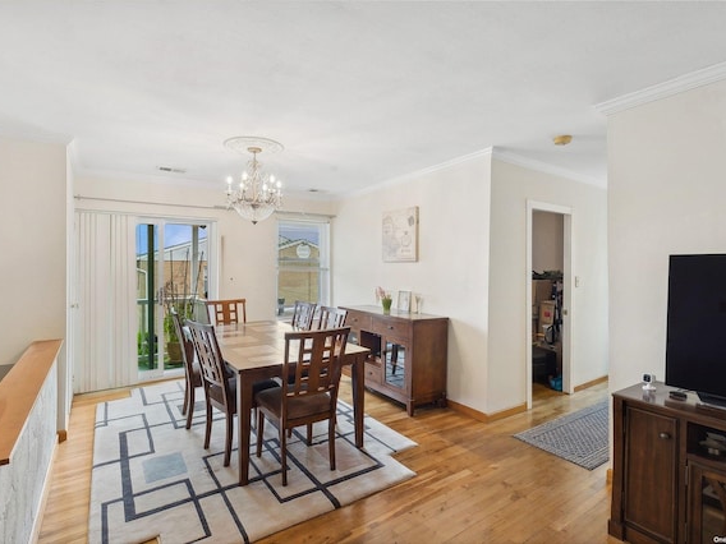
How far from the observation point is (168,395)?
403 cm

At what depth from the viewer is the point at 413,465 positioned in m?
2.72

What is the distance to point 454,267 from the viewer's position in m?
3.87

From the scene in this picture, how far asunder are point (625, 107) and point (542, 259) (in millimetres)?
2821

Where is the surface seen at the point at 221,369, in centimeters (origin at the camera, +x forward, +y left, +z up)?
(259, 98, -67)

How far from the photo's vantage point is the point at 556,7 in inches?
62.3

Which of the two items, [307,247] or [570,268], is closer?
[570,268]

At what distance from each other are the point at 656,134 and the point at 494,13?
1463 millimetres

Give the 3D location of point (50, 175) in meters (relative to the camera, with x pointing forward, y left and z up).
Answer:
(3.01, 2.55, 0.79)

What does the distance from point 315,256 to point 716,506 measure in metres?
5.07

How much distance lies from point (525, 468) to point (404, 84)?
2697 millimetres

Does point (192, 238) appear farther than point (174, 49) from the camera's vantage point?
Yes

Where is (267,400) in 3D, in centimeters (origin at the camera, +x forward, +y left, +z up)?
(262, 67, -89)

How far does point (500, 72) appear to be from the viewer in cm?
212

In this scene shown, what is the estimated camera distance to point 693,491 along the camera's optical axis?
178 cm

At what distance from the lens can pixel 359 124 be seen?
2893mm

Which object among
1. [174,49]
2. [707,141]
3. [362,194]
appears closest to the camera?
[174,49]

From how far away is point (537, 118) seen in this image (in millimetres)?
2754

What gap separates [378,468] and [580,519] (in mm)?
1208

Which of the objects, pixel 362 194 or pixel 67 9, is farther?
pixel 362 194

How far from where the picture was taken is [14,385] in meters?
2.03

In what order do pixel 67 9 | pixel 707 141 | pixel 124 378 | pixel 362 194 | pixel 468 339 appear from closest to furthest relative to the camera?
1. pixel 67 9
2. pixel 707 141
3. pixel 468 339
4. pixel 124 378
5. pixel 362 194

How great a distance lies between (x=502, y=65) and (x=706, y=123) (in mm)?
1197
